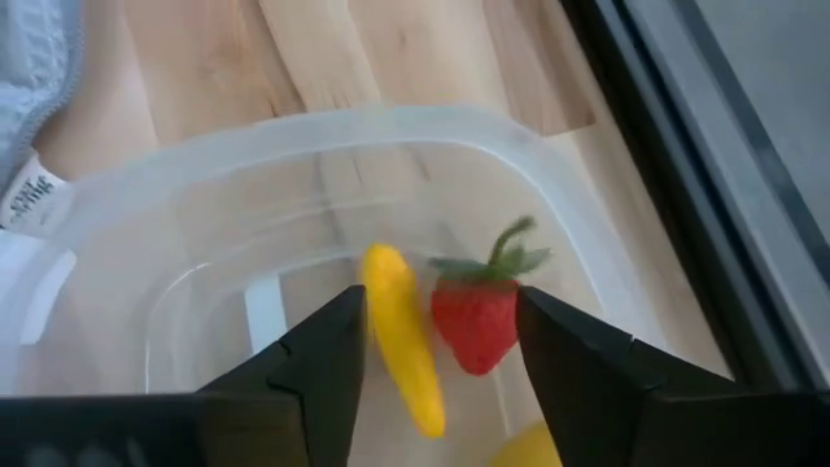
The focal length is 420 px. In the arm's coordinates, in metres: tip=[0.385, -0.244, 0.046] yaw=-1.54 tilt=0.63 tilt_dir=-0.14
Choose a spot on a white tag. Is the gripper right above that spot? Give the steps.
White tag: at (21, 247)
Spot straight below the gripper: (431, 314)
Offset right in the picture ≈ -0.137 m
Offset up in the picture ≈ 0.021 m
Picture right, in the arm's axes = (cos(yaw), sin(yaw)) = (cos(-1.54), sin(-1.54)) = (0.031, -1.000)
Picture up, in the arm's axes = (-sin(yaw), cos(yaw)) = (1.000, 0.031)
Move = offset right * picture right + offset up * picture up = -0.137 * (0.031, -1.000) + 0.021 * (1.000, 0.031) = (0.017, 0.138) m
Goal = tip + move = (0.385, -0.244) + (0.017, 0.138) = (0.402, -0.106) m
Length of the move = sqrt(0.017^2 + 0.138^2) = 0.139 m
Lined up (within 0.02 m)? 0.139 >= 0.02, so no
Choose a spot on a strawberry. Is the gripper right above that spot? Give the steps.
Strawberry: at (476, 287)
Spot straight below the gripper: (431, 314)
Offset right in the picture ≈ 0.013 m
Offset up in the picture ≈ 0.009 m
Picture right, in the arm's axes = (cos(yaw), sin(yaw)) = (cos(-1.54), sin(-1.54)) = (0.031, -1.000)
Picture up, in the arm's axes = (-sin(yaw), cos(yaw)) = (1.000, 0.031)
Move = offset right * picture right + offset up * picture up = 0.013 * (0.031, -1.000) + 0.009 * (1.000, 0.031) = (0.009, -0.013) m
Goal = tip + move = (0.385, -0.244) + (0.009, -0.013) = (0.394, -0.257) m
Length of the move = sqrt(0.009^2 + (-0.013)^2) = 0.016 m
Lined up (within 0.02 m)? 0.016 < 0.02, so yes
